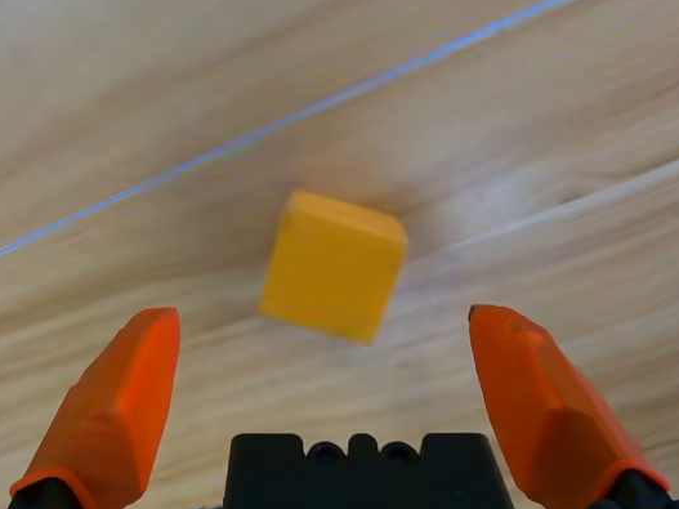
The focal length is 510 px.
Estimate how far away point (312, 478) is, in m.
0.07
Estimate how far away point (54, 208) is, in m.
0.20
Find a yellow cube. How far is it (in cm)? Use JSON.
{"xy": [338, 251], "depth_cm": 16.0}
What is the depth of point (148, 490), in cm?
25.5
